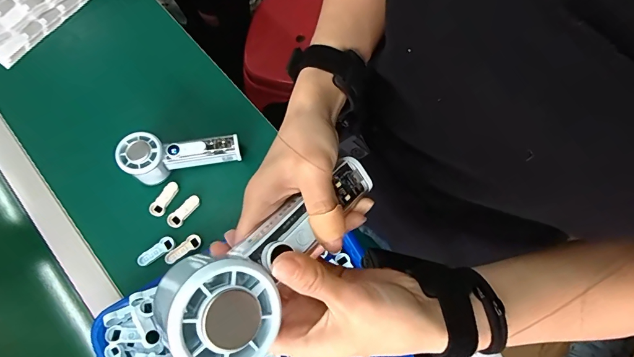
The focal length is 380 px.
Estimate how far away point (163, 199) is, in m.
0.520
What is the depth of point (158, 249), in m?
0.497
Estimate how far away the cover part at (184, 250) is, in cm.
50.0
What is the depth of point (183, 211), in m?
0.515
